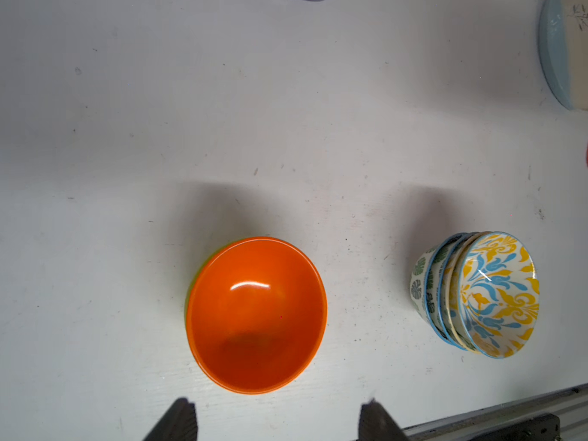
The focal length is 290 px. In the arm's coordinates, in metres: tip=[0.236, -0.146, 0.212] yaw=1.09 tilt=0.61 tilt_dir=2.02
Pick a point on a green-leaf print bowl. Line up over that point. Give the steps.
Green-leaf print bowl: pixel (420, 283)
Spot straight below the gripper: (209, 316)
Error right in the image ≈ 0.230 m
Error up in the image ≈ 0.015 m
Image right, in the arm's axes = (cos(yaw), sin(yaw)) = (cos(1.09), sin(1.09)) = (0.462, 0.887)
Image up, in the arm's axes = (-sin(yaw), cos(yaw)) = (-0.887, 0.462)
Move = error right × image right + error up × image up = 0.230 × (0.462, 0.887) + 0.015 × (-0.887, 0.462) = (0.093, 0.211) m
New position = tip + move = (0.236, -0.146) + (0.093, 0.211) = (0.329, 0.065) m
Distance to move = √(0.093² + 0.211²) = 0.231 m
Lined up to begin with (within 0.02 m)? 0.231 ≥ 0.02, so no
